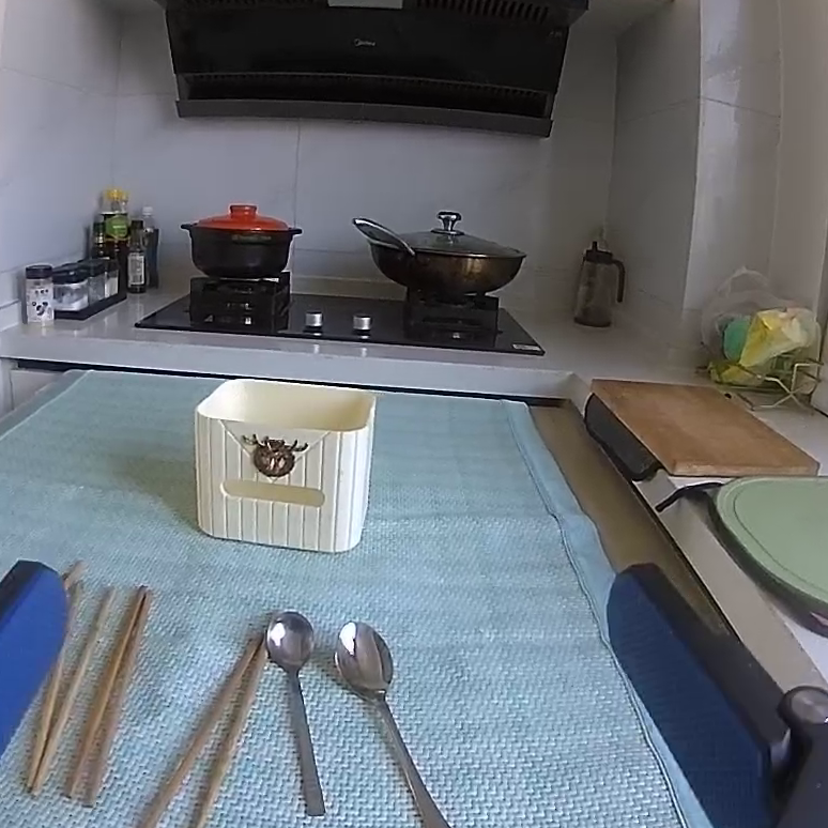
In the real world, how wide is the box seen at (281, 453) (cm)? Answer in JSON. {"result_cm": 15.9}
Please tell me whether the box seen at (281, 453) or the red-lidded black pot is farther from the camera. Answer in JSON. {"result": "red-lidded black pot"}
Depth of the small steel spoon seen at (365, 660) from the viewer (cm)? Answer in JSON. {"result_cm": 42.9}
